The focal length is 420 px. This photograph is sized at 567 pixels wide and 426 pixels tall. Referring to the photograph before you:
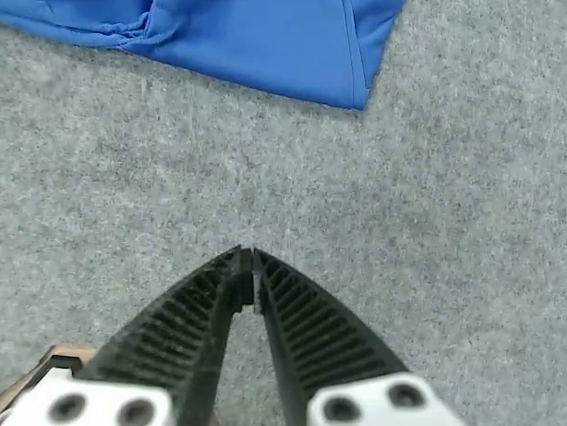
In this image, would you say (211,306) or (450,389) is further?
(450,389)

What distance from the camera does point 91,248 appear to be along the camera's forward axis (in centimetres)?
22.9

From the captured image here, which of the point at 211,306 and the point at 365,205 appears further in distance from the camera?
the point at 365,205

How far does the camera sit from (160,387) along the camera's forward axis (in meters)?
0.08

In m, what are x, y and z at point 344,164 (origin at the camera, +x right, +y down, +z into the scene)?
(0.038, -0.030, 0.259)

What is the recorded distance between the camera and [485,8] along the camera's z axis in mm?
282

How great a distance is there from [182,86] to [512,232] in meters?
0.23

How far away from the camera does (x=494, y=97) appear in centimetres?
28.3

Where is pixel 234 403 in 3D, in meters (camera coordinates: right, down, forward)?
(-0.028, 0.109, 0.242)

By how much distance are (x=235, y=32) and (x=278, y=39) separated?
25mm

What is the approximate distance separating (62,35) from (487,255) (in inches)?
11.25

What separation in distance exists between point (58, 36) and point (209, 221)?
12.7 centimetres

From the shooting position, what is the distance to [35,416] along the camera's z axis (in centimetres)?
7.0

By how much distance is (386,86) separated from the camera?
266 mm

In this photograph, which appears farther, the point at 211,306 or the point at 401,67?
the point at 401,67

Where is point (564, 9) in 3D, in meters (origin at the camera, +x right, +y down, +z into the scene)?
(0.199, -0.144, 0.295)

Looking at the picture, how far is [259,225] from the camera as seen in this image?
24.8cm

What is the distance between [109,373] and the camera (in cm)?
8.3

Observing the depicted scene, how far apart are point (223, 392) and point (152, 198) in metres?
0.12

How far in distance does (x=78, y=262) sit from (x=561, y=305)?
1.012 ft

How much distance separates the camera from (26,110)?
223mm
